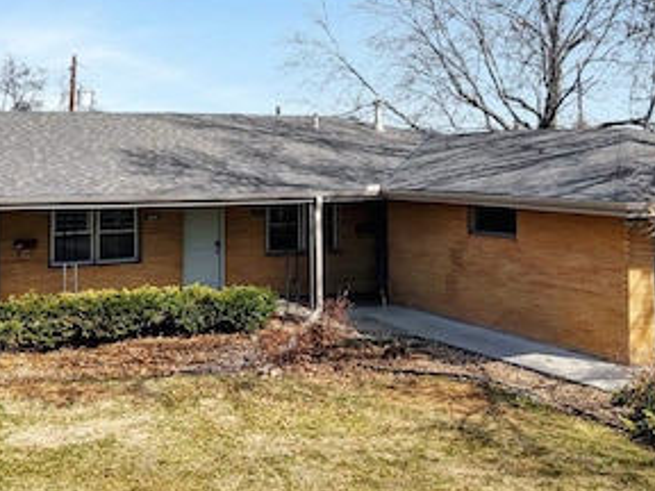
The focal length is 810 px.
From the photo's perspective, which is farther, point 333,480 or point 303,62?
point 303,62

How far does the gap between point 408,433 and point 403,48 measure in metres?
25.3

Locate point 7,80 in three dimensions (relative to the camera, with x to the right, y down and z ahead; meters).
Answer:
(-18.45, -9.52, 44.63)

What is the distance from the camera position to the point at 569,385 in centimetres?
1087

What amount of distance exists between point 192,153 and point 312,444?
950 centimetres

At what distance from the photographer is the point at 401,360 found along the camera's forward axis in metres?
12.1

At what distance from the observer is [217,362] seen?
38.6 feet

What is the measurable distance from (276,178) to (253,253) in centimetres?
207

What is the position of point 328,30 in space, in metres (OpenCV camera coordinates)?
(-0.01, -8.29, 30.92)

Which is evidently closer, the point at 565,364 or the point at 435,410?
the point at 435,410

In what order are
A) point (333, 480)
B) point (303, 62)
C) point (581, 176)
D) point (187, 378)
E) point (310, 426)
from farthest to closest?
1. point (303, 62)
2. point (581, 176)
3. point (187, 378)
4. point (310, 426)
5. point (333, 480)

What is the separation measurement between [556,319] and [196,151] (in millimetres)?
7896

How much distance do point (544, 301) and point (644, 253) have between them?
1.85 metres

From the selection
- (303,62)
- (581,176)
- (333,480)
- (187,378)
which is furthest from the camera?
(303,62)

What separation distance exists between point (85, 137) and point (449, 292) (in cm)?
802

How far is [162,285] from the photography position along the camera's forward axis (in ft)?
51.0

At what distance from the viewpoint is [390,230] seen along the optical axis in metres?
17.3

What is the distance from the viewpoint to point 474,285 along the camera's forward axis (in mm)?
14697

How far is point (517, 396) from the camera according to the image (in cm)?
1024

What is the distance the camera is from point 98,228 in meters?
14.9

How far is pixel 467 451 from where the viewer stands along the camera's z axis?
8134 mm

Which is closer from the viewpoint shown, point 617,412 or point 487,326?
point 617,412

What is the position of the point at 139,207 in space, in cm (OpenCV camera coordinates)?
(-339, -68, 1423)
